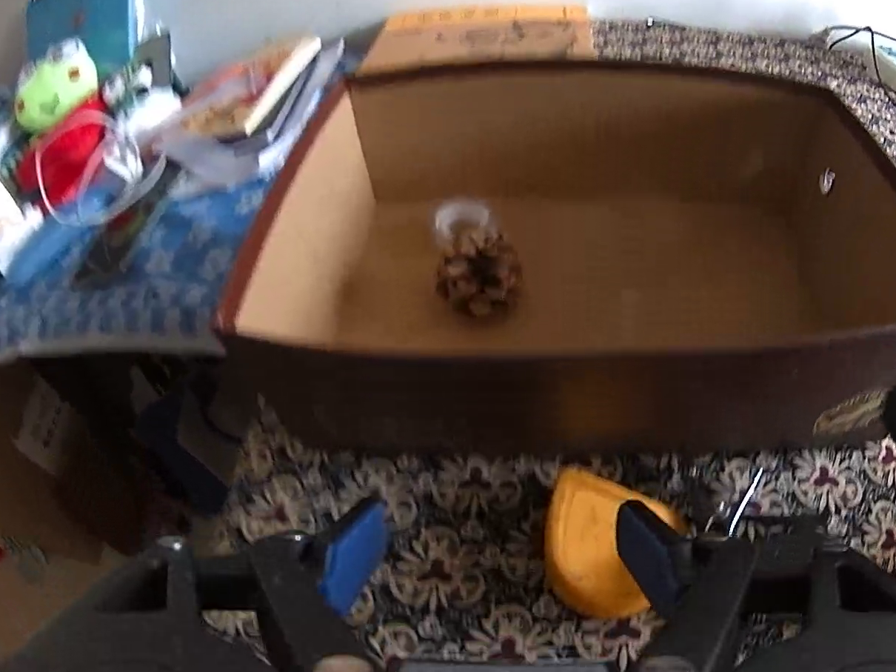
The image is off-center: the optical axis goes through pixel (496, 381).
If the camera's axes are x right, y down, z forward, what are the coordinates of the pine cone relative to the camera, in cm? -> -1.5, -5.6, 29.5
